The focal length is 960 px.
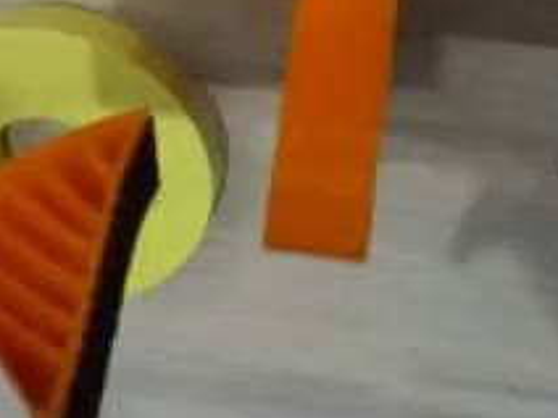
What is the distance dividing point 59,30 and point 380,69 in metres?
0.10

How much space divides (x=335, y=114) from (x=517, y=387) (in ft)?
0.56

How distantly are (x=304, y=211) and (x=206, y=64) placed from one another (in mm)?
94

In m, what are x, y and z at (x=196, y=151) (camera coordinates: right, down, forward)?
(-0.022, -0.016, 0.258)

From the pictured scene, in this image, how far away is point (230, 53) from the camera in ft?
0.85

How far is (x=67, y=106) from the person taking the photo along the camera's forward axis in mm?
254

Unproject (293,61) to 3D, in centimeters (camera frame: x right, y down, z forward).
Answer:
(0.3, -2.9, 18.5)

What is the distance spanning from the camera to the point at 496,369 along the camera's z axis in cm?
31.4

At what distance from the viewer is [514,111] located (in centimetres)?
26.0

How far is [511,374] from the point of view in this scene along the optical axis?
0.32 metres

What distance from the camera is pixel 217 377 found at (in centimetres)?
32.8

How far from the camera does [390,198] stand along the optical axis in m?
0.28

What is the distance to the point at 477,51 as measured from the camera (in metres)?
0.25

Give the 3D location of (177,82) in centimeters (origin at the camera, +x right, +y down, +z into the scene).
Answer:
(-2.6, -3.3, 25.3)

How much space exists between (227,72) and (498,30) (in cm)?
7.4

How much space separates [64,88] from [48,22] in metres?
0.02

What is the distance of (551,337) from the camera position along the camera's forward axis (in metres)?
0.30

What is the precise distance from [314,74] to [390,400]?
17.1 cm
